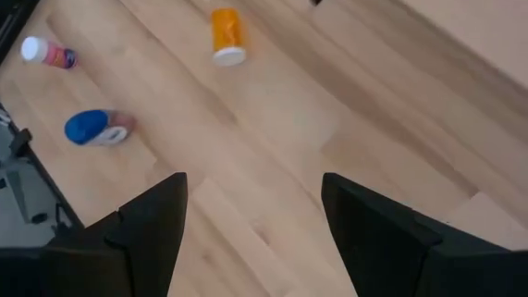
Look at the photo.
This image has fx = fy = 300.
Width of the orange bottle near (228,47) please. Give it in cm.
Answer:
That'd be about 3.9 cm.
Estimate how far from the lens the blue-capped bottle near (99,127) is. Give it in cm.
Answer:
Its depth is about 42.9 cm.
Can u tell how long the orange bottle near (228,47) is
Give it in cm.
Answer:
I make the orange bottle near (228,47) about 7.6 cm.
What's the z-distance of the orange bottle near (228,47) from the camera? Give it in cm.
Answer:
Close to 39.3 cm.
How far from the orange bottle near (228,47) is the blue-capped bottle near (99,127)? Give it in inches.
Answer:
The distance is about 8.5 in.
